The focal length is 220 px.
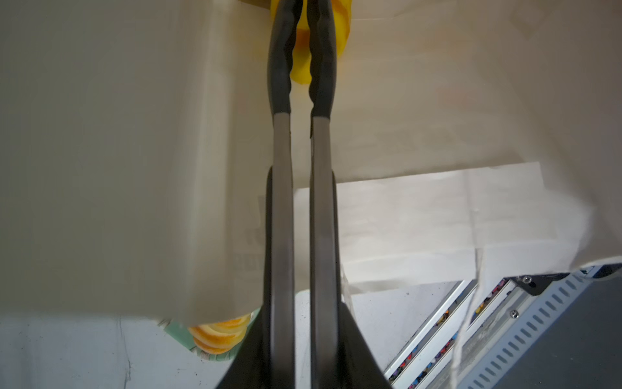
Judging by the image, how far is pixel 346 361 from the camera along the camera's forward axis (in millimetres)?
61

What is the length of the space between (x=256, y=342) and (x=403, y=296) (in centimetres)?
26.0

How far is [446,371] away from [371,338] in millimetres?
115

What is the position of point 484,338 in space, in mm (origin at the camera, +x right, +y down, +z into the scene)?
(231, 176, 280)

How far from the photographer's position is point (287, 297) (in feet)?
0.213

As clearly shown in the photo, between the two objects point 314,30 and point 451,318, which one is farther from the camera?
point 451,318

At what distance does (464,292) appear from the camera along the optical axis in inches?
10.76

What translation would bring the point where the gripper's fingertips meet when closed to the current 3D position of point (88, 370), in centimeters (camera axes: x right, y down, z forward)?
(-28.0, 16.5, 18.8)

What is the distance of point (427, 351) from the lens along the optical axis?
11.28 inches

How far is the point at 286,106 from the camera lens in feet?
0.281

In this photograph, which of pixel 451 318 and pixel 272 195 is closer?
pixel 272 195

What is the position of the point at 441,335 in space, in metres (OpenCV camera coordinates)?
(0.176, 0.175, 0.283)

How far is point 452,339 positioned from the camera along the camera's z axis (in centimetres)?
28.6

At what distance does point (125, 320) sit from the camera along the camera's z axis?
27.2cm

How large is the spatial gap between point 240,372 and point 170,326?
0.867 feet

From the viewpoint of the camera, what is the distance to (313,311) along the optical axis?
0.216ft

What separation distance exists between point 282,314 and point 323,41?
0.099 metres

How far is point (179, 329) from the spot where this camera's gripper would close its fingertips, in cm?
24.2

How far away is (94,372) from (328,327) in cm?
40.0

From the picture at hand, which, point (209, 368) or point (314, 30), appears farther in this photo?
point (209, 368)

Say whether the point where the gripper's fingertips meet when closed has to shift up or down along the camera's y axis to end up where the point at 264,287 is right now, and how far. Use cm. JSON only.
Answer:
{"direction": "up", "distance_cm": 2.4}

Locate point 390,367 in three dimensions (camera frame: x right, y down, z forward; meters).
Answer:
(0.112, 0.217, 0.288)

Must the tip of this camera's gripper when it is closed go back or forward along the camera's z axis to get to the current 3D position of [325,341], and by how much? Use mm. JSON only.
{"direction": "back", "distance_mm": 31}

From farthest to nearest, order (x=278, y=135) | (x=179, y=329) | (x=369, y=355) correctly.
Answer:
(x=179, y=329)
(x=278, y=135)
(x=369, y=355)

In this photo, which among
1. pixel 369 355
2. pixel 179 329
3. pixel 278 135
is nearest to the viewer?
pixel 369 355

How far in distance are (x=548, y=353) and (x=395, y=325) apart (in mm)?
206

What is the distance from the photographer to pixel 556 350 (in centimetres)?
28.3
